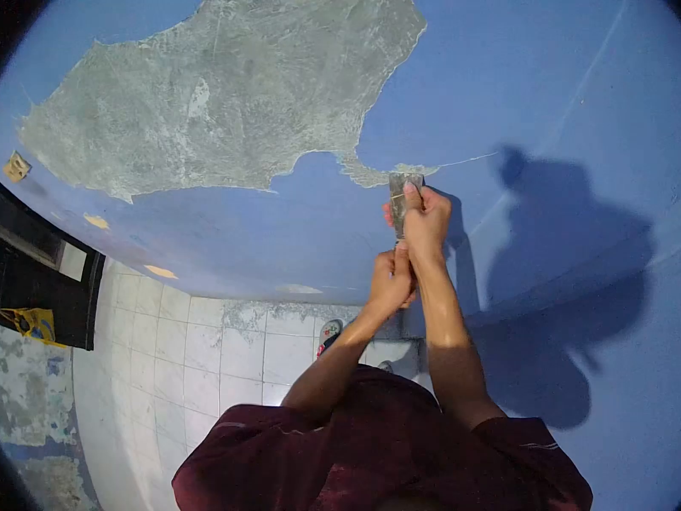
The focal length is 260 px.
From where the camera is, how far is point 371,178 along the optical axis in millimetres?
391

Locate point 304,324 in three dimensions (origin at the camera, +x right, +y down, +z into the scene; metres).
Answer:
(-0.216, 0.410, 1.519)

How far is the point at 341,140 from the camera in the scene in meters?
0.316

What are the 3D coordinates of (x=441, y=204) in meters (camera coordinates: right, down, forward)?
(0.144, -0.073, 0.350)

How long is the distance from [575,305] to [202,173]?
62.8 centimetres

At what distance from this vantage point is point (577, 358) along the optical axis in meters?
0.249

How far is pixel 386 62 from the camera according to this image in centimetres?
20.2

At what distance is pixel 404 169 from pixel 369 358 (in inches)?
49.35

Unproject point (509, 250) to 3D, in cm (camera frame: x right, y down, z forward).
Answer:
(28.3, -1.0, 37.4)

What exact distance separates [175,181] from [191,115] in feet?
0.590

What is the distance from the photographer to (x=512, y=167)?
12.22 inches

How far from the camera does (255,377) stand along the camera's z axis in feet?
4.574

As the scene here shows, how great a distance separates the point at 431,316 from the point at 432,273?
65 millimetres

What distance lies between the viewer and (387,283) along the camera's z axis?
0.375 meters

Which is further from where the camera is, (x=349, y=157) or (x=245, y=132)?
(x=349, y=157)

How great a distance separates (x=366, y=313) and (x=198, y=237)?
1.688ft

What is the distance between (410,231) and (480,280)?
0.776ft

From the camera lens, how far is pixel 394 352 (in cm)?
137.8

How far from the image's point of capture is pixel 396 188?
379 millimetres
